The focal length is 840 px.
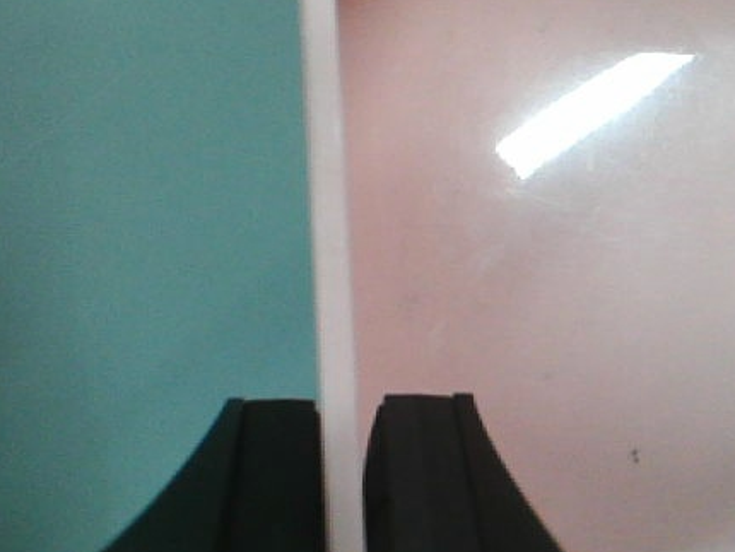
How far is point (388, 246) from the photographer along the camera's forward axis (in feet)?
0.609

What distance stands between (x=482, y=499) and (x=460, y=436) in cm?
1.2

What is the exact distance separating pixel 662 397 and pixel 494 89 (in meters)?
0.079

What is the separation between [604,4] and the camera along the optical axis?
7.74 inches

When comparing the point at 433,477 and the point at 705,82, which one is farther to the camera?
the point at 705,82

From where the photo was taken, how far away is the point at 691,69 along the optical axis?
0.642 ft

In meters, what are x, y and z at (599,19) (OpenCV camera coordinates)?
(0.054, -0.060, 0.196)

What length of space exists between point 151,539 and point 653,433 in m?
0.143

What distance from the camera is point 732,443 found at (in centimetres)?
19.6

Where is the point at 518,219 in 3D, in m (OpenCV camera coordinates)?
(0.033, -0.013, 0.186)

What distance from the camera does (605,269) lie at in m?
0.186

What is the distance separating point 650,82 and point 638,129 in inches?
0.47

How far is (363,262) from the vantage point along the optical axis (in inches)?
7.43

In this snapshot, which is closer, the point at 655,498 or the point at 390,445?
the point at 390,445

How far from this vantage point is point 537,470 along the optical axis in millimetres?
185

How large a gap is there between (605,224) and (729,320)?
0.034 m

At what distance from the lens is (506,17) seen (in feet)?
0.637

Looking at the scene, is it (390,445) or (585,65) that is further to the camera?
(585,65)

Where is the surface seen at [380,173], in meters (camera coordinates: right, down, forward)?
(0.003, -0.023, 0.186)

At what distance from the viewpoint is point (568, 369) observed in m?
0.187

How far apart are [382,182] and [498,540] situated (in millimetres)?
114
